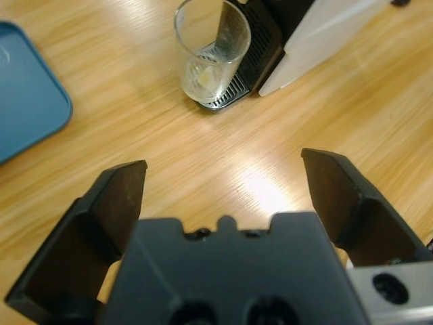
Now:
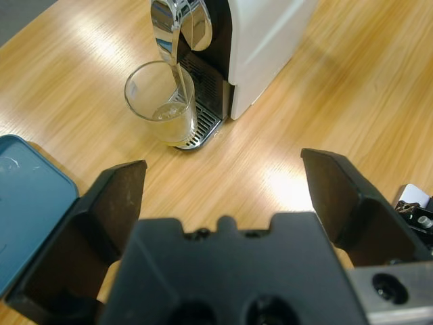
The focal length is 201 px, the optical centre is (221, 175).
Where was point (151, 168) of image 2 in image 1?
[160, 116]
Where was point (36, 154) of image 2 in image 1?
[35, 53]
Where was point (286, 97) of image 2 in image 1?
[313, 94]
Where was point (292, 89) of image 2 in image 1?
[321, 88]
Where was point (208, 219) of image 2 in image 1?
[205, 186]
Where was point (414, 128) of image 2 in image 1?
[409, 164]
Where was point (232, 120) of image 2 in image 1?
[258, 96]
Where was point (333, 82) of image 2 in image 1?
[357, 97]
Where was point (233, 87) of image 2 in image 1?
[283, 56]
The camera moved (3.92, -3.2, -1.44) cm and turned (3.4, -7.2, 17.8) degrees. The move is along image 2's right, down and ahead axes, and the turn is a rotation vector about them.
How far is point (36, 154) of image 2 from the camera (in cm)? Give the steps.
Match in image 1: (35, 53)
Lens distortion: too large to triangulate
Depth ≈ 29.2 cm
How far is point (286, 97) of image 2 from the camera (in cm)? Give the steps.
Match in image 1: (313, 94)
Lens distortion: small
With the camera's turn undone = (313, 94) rotated by (-3.4, 7.2, -17.8) degrees = (313, 74)
Disparity in x = 313 - 286 = 27 px
Pixels from centre = 313 - 221 = 92 px
Depth = (focal length * move right - pixels from centre * move ahead) / disparity = (201 * 3.92 - 92 * (-1.44)) / 27 = (787.92 - (-132.48)) / 27 = 920.4 / 27 = 34.1 cm
